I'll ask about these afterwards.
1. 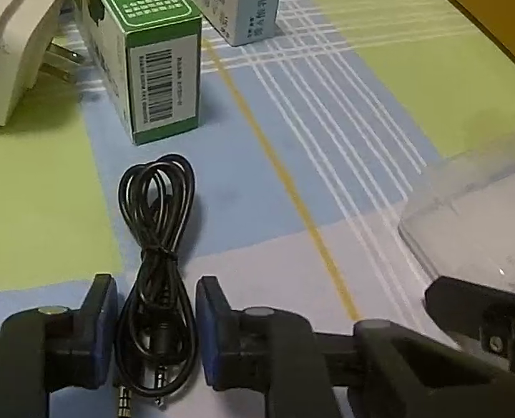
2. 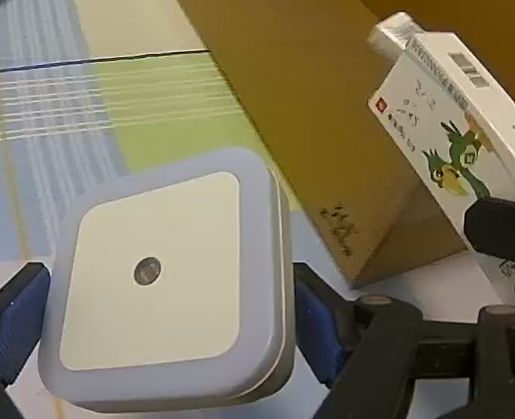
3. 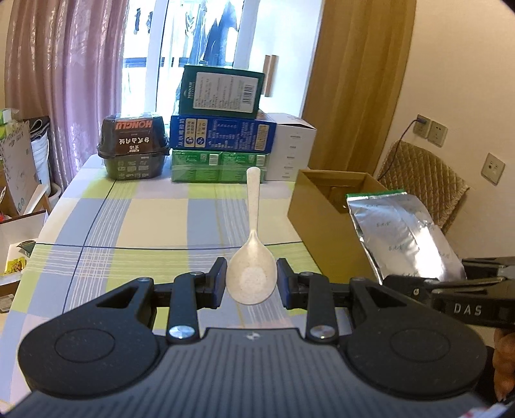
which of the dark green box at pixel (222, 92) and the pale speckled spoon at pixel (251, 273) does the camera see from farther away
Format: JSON {"value": "dark green box"}
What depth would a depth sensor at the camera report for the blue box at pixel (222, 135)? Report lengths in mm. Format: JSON {"value_mm": 607}
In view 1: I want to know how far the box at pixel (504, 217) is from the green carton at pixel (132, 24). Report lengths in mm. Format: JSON {"value_mm": 174}
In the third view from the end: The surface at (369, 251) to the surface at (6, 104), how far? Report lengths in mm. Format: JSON {"value_mm": 156}
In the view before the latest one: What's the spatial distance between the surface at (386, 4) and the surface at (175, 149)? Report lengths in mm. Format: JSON {"value_mm": 306}
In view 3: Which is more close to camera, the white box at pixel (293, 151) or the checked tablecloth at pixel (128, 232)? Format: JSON {"value": "checked tablecloth"}
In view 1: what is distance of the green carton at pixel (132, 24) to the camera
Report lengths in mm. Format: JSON {"value_mm": 177}
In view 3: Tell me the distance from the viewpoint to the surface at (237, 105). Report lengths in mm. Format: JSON {"value_mm": 572}
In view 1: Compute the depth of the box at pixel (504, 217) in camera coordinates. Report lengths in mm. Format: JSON {"value_mm": 218}
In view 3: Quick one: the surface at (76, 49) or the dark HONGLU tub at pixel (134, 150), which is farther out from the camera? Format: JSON {"value": "surface at (76, 49)"}
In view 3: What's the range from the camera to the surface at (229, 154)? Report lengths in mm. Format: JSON {"value_mm": 636}
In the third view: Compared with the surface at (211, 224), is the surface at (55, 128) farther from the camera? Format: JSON {"value": true}
